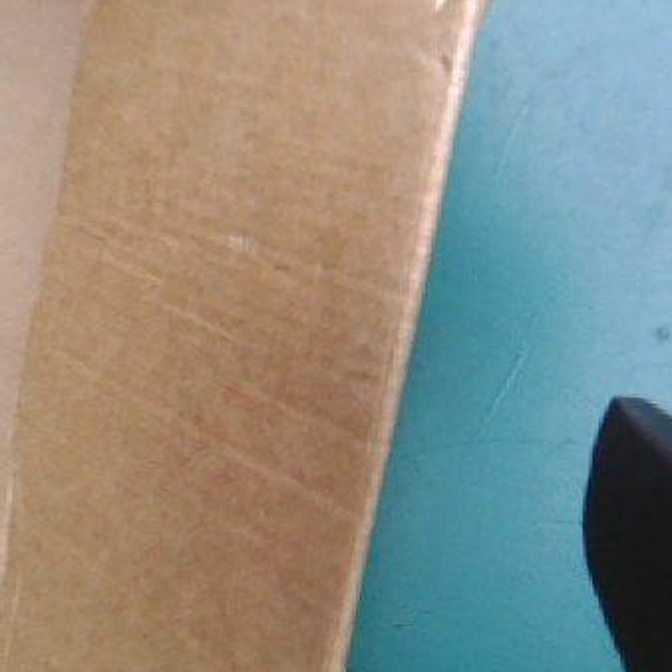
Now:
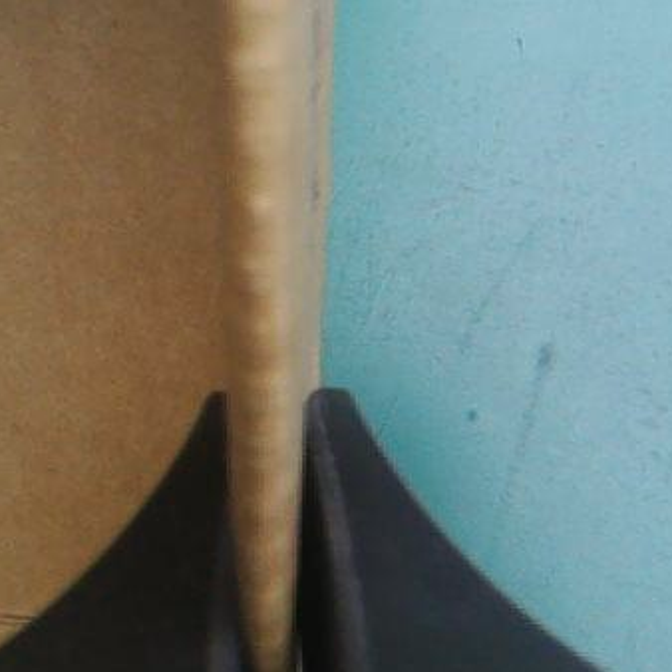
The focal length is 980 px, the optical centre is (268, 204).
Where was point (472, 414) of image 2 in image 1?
[661, 332]
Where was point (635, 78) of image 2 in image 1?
out of view
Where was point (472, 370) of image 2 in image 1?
[662, 263]
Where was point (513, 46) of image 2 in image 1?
out of view
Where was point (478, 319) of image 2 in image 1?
out of view
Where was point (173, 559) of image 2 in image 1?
on the gripper
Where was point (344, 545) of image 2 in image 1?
on the gripper
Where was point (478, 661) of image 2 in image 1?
on the gripper
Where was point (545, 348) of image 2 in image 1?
out of view
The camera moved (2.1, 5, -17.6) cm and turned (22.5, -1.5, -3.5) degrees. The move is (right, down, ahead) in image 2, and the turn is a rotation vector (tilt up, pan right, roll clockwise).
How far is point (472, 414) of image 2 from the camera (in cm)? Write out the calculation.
Same point in image 1: (661, 332)
Lens distortion: small
Corrected for the turn = (661, 332) rotated by (-22.5, 1.5, 3.5) degrees = (731, 804)
Parallax in y = 804 - 414 = 390 px
Pixels from centre = 804 - 204 = 600 px
Depth = (focal length · move down - pixels from centre · move ahead) / parallax = (980 · 5 - 600 · (-17.6)) / 390 = (4900 - (-10560)) / 390 = 15460 / 390 = 39.6 cm
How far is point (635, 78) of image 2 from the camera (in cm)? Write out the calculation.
Same point in image 1: out of view, so can't triangulate
Depth by eye ≈ 43.8 cm
